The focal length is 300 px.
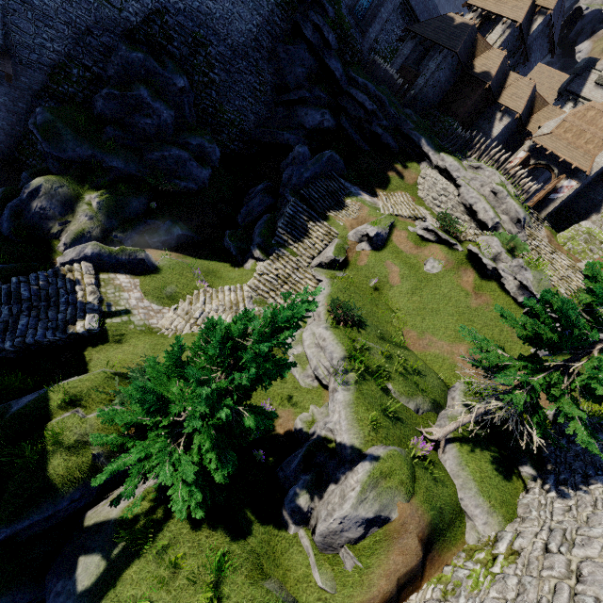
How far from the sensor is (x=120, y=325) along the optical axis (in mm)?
13070

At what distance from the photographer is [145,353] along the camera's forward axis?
40.3ft

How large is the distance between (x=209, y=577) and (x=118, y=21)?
27.0 metres

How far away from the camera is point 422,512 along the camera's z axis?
7957 mm

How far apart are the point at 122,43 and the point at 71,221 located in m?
10.8

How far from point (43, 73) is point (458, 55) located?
32.5 m

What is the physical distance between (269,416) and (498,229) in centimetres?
2480

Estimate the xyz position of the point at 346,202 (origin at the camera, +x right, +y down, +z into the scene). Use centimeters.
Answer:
(347, -770, 2336)

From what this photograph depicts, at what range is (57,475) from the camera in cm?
800

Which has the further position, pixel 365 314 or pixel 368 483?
pixel 365 314

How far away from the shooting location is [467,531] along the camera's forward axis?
28.8ft

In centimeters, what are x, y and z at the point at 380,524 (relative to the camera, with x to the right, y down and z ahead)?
(206, 582, 788)

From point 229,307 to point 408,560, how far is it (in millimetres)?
11877

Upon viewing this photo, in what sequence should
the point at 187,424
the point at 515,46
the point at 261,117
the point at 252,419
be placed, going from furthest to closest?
the point at 515,46 > the point at 261,117 > the point at 252,419 > the point at 187,424

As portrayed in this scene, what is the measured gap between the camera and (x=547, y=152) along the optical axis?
89.1ft

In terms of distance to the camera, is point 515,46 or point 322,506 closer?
point 322,506

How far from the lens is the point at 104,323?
12.9 m

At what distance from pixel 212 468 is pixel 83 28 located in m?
24.6

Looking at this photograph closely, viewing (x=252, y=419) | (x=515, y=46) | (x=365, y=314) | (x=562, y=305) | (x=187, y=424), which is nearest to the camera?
(x=187, y=424)

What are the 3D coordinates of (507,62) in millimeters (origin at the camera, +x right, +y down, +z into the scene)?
(20516, -23803, 30047)

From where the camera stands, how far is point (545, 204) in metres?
27.9

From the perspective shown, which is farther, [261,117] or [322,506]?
[261,117]

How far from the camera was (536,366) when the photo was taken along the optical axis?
8.78 m
